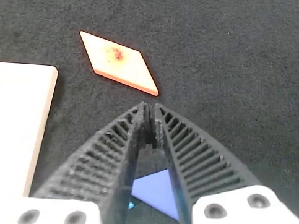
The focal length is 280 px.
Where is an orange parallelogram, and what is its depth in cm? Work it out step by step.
Position in the image: (119, 62)
Endpoints: (112, 80), (125, 46)
Size in pixels = √((125 - 112)² + (80 - 46)²) = 36 px
True size ≈ 2.6 cm
Depth = focal length · true size / size in pixels = 280 · 2.6 / 36 = 20.2 cm
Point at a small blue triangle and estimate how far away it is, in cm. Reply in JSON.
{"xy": [158, 190], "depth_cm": 16.0}
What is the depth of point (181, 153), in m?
0.101
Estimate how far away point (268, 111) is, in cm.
19.9
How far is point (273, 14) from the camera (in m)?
0.244
